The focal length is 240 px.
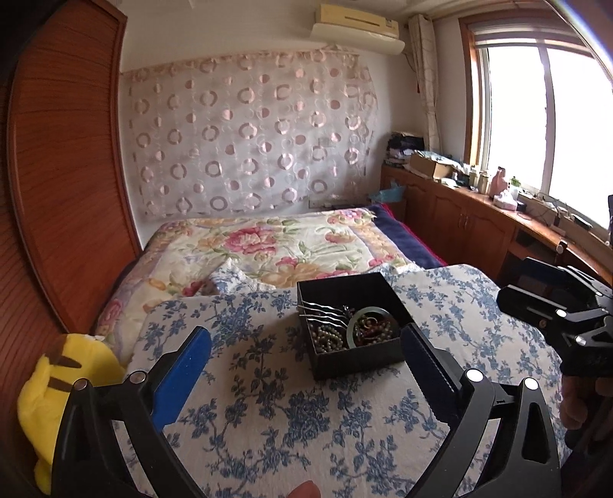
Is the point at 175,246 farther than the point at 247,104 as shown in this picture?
No

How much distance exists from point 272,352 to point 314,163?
6.621 feet

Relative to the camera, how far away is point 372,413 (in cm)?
21.4

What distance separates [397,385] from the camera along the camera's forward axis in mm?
242

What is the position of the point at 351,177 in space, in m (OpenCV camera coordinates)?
(0.432, -0.795, 2.144)

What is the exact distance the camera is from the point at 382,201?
1837mm

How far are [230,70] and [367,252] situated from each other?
1.846 meters

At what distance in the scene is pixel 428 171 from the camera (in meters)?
1.593

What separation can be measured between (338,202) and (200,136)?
4.703ft

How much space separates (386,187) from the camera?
2.164m

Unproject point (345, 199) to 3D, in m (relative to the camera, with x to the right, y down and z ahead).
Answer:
(0.379, -0.602, 2.230)

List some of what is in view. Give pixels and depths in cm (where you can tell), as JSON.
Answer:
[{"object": "jewelry box", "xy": [351, 326], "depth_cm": 27.6}, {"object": "blue-flowered bedspread", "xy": [268, 414], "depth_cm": 21.7}, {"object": "green bangle", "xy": [370, 323]}]

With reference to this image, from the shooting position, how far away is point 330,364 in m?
0.237

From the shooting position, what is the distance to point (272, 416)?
8.43 inches

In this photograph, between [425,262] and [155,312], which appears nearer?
[155,312]

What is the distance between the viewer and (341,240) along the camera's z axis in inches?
47.18

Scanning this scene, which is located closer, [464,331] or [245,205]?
[464,331]

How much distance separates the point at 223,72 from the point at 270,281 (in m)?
1.834
